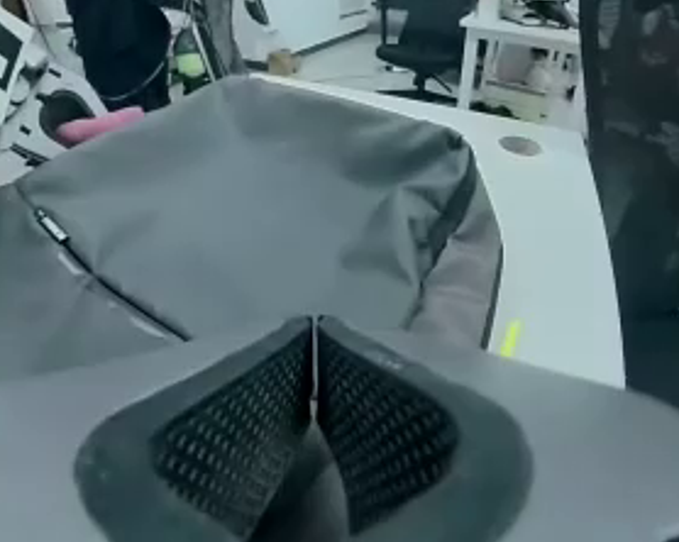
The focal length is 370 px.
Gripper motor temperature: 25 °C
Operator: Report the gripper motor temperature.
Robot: 25 °C
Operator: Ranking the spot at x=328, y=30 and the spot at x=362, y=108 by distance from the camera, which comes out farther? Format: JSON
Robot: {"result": "spot at x=328, y=30"}
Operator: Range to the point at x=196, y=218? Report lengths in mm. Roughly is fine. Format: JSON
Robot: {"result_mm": 242}
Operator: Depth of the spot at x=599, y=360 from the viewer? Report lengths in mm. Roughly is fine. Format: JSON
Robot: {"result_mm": 233}
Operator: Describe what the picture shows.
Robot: A gripper with dark, textured fingers is in front of a grey fabric item with a zip on a white table, with a black office chair and a cluttered room behind.
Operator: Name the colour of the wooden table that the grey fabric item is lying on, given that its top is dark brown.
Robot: The tabletop is white, not dark brown.
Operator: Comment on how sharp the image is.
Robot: The image is rather soft and blurry, with little fine detail.
